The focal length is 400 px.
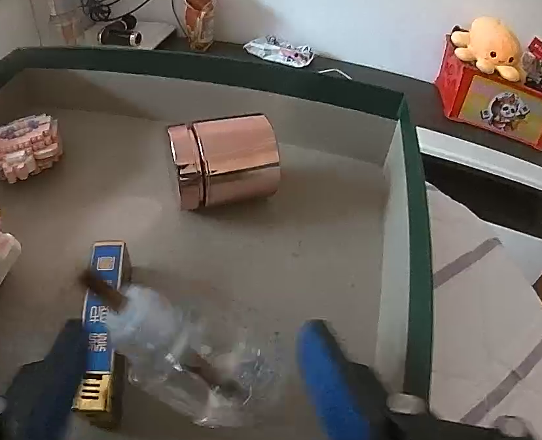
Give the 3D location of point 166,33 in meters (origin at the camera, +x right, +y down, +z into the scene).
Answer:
(-0.279, -0.538, 1.042)

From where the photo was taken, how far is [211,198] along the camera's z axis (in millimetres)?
193

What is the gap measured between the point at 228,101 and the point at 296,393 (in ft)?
0.571

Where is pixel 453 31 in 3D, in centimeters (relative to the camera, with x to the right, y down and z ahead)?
(51.3, -49.7, 92.5)

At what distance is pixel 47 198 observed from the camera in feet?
0.666

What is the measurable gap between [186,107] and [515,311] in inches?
9.21

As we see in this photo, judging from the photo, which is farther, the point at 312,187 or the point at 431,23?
the point at 431,23

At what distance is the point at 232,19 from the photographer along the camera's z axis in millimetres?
1055

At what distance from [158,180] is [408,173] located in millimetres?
135

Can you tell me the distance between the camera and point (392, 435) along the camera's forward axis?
0.071 metres

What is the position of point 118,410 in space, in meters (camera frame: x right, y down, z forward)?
(-0.055, 0.073, 0.132)

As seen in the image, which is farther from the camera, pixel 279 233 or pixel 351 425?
pixel 279 233

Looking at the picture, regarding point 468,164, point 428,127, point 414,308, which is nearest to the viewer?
point 414,308

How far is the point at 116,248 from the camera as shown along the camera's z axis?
0.163m

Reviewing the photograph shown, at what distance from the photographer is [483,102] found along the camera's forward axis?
2.861 ft

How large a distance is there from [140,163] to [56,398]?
7.05 inches

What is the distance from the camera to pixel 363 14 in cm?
97.6

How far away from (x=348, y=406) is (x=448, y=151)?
34.33 inches

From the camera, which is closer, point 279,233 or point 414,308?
point 414,308

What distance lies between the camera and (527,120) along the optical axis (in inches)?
34.10

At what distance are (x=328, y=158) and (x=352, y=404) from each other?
0.191 m

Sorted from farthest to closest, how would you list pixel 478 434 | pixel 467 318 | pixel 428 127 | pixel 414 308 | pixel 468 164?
pixel 428 127
pixel 468 164
pixel 467 318
pixel 414 308
pixel 478 434

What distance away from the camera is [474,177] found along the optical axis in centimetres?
86.2
